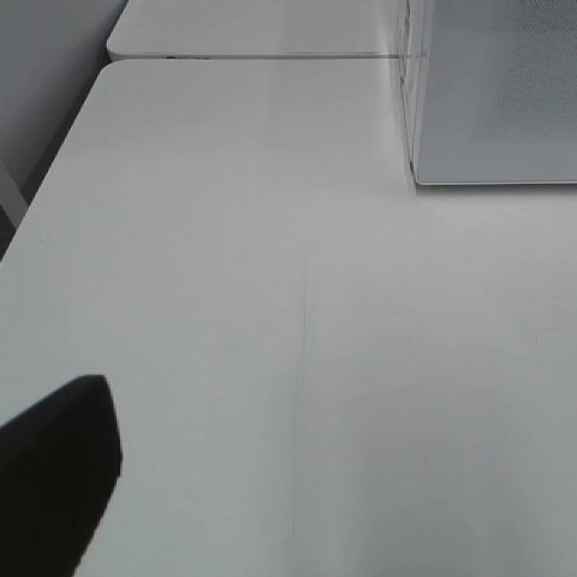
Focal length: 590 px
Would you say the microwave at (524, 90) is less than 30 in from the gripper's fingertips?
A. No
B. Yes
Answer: B. Yes
